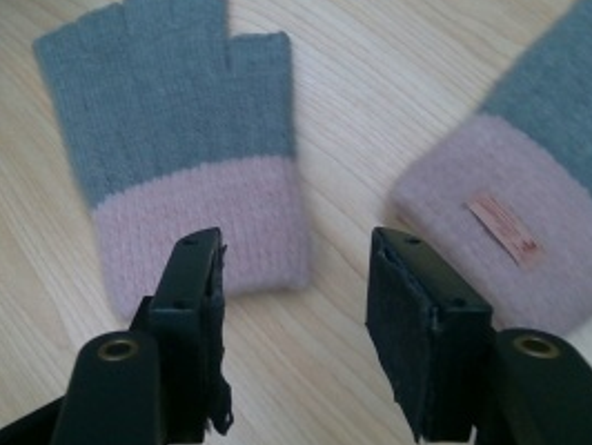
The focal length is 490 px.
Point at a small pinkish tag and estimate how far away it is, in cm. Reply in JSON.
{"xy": [497, 216], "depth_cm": 17.2}
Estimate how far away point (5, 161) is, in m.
0.221
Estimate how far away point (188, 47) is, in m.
0.216
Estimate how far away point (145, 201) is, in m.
0.193
